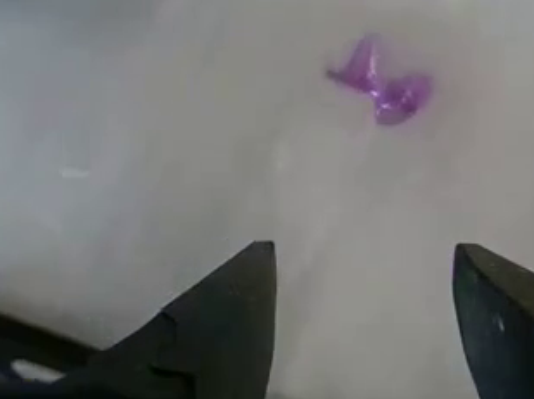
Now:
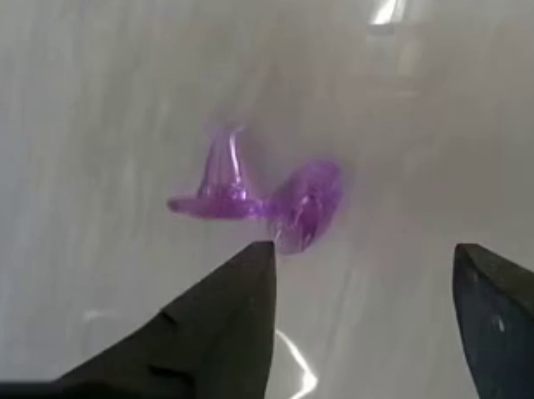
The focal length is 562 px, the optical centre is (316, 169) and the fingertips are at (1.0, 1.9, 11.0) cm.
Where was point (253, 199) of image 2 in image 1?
[376, 83]
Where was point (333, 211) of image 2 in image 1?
[420, 104]
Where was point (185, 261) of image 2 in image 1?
[330, 123]
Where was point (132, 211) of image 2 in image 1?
[304, 73]
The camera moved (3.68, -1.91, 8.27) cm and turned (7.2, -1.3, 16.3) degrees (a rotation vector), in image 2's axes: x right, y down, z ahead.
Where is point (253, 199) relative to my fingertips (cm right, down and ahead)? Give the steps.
Same point in image 1: (376, 83)
Lens distortion: small
With the camera's turn undone = (376, 83) rotated by (-7.2, 1.3, -16.3) degrees = (372, 138)
Shift in x = 372 − 253 = 119 px
Pixels from centre = 372 − 316 = 56 px
Depth = (focal length × move right − pixels from centre × move ahead) ÷ shift = (562 × 3.68 − 56 × 8.27) ÷ 119 = (2068.16 − 463.12) ÷ 119 = 1605.04 ÷ 119 = 13.5 cm
Right of the camera = (x − centre x) × depth ÷ focal length = (253 − 316) × 13.5 ÷ 562 = -1.5 cm
Down from the camera = (y − centre y) × depth ÷ focal length = (199 − 169) × 13.5 ÷ 562 = 0.7 cm
From the fingertips = (right, down, depth) − fingertips = (-1.5, 0.7, 13.5) − (1.0, 1.9, 11.0) = (-2.5, -1.2, 2.5) cm
If I closed now, would that point be between the fingertips? no
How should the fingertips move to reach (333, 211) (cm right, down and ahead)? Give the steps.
Same point in image 1: (420, 104)
Lens distortion: small
With the camera's turn undone = (420, 104) rotated by (-7.2, 1.3, -16.3) degrees = (420, 146)
Shift in x = 420 − 333 = 87 px
Pixels from centre = 420 − 316 = 104 px
Depth = (focal length × move right − pixels from centre × move ahead) ÷ shift = (562 × 3.68 − 104 × 8.27) ÷ 87 = (2068.16 − 860.08) ÷ 87 = 1208.08 ÷ 87 = 13.9 cm
Right of the camera = (x − centre x) × depth ÷ focal length = (333 − 316) × 13.9 ÷ 562 = 0.4 cm
Down from the camera = (y − centre y) × depth ÷ focal length = (211 − 169) × 13.9 ÷ 562 = 1.0 cm
From the fingertips = (right, down, depth) − fingertips = (0.4, 1.0, 13.9) − (1.0, 1.9, 11.0) = (-0.6, -0.9, 2.9) cm
If I closed now, would that point be between the fingertips? no
